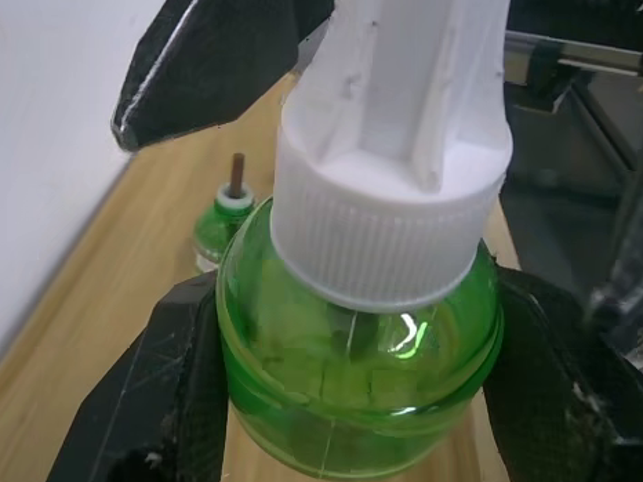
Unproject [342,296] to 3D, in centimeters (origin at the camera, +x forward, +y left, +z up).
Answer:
(6.3, -0.2, -0.6)

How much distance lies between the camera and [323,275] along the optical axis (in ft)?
0.205

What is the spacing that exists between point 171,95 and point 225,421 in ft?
0.155

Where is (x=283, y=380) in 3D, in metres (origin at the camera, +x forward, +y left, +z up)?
(0.071, 0.005, -0.018)

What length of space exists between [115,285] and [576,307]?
0.277 m

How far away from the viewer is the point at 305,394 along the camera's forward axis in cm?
7.0

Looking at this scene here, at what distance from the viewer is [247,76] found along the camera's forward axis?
0.304 feet

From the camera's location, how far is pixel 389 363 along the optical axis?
2.68 inches

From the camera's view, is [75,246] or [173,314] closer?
[173,314]

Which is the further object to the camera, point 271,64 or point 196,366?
point 271,64

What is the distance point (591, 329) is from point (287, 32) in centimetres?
7.0

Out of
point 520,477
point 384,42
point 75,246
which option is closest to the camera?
point 384,42

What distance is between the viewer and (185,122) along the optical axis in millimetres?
83

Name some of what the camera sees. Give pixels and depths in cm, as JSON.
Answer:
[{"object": "green liquid bottle", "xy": [364, 344], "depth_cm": 6.7}]

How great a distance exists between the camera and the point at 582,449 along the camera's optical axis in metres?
0.062

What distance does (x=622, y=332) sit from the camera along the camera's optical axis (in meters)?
0.068

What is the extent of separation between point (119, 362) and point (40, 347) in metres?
0.233

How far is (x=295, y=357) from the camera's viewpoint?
0.069 metres
